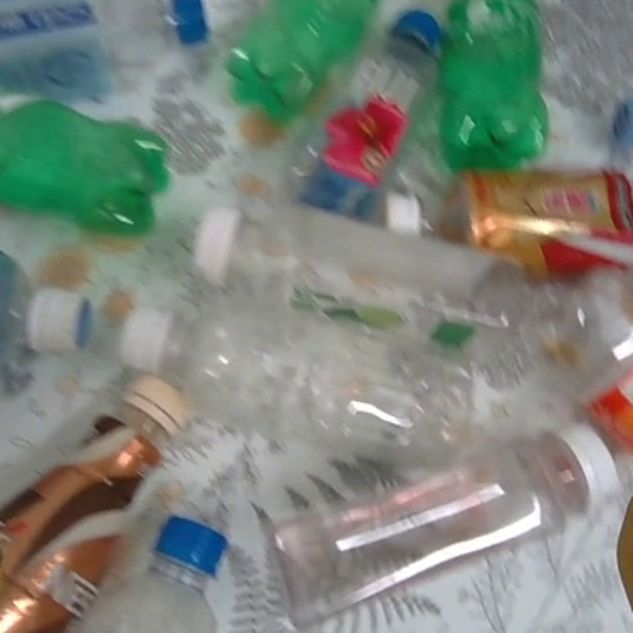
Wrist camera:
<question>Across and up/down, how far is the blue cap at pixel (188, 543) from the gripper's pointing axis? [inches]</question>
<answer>In the gripper's frame, pointing the fingers straight at the blue cap at pixel (188, 543) calls for a shift of 1.9 inches left and 6.0 inches down.</answer>
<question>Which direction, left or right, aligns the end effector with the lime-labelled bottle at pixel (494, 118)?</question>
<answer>I'm going with right.</answer>
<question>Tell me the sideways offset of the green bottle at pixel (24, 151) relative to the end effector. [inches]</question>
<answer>5.5 inches left to line up with the green bottle at pixel (24, 151).</answer>
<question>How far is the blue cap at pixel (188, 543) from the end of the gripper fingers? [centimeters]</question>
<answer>Roughly 21.2 centimeters.</answer>
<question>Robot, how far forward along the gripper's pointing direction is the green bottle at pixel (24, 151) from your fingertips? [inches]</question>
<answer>10.0 inches along the approach axis.</answer>
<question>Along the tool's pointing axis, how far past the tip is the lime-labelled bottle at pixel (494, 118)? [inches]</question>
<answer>The lime-labelled bottle at pixel (494, 118): 11.9 inches.</answer>
